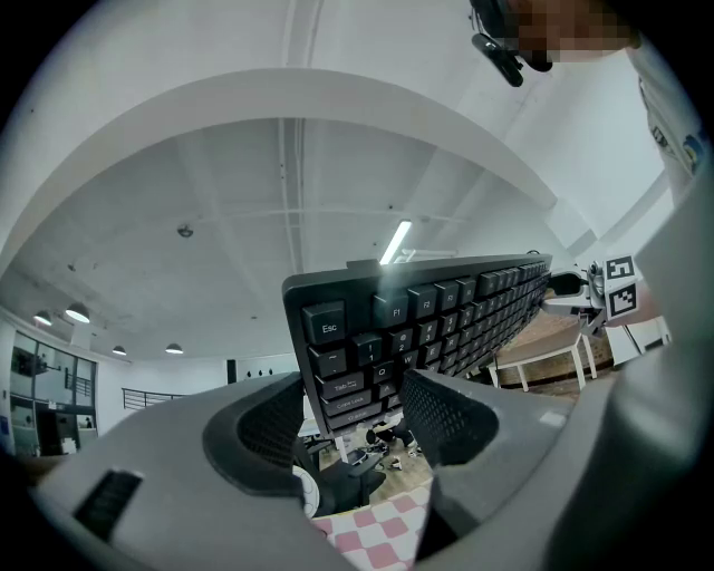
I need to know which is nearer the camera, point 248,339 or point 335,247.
point 335,247
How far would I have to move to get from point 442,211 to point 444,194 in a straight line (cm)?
about 39 centimeters
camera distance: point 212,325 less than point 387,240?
no
